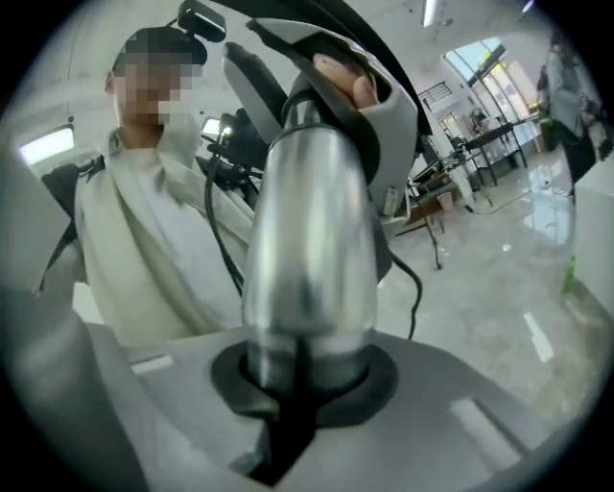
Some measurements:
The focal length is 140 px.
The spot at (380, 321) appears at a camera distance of 1084mm.
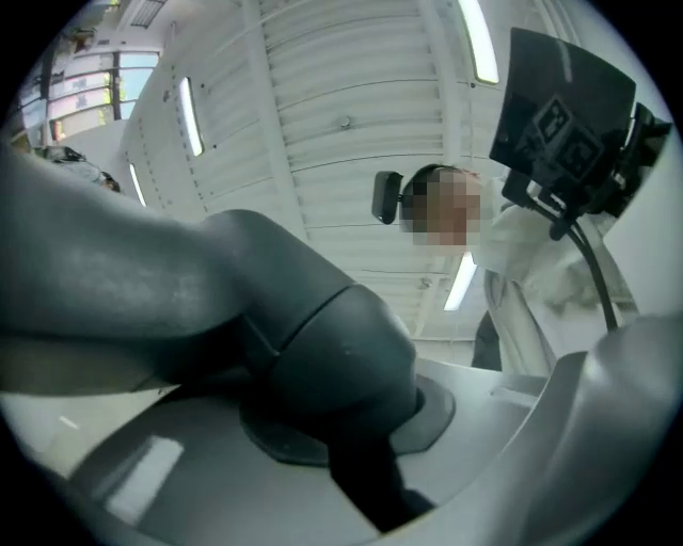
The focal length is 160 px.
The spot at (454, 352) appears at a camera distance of 2358mm.
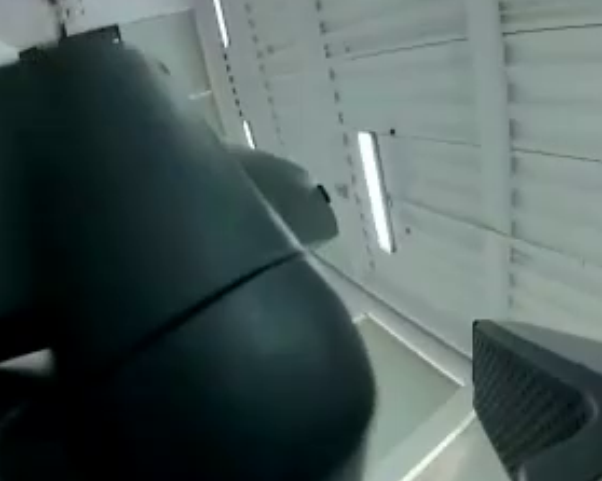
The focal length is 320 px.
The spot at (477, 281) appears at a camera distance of 2543mm.
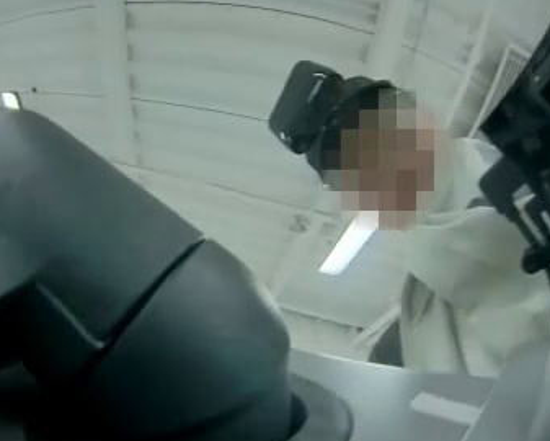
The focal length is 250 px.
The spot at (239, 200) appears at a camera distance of 2204mm.
